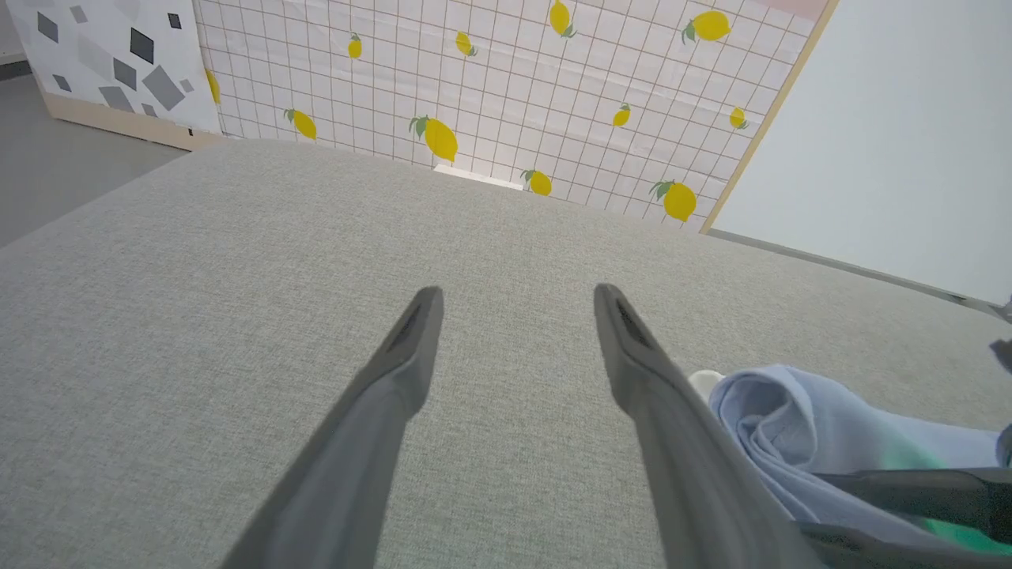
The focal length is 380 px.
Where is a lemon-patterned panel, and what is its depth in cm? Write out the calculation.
Pixel: (475, 80)
Endpoints: (219, 115), (772, 115)
Span in the image = 772 - 219 = 553 px
Physical span ~ 126.8 cm
Distance = focal length * physical span / span in the image = 380 * 126.8 / 553 = 87.1 cm
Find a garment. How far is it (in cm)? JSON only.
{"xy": [799, 419], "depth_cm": 19.7}
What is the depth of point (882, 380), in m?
0.28
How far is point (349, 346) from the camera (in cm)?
21.8
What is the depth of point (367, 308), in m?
0.24
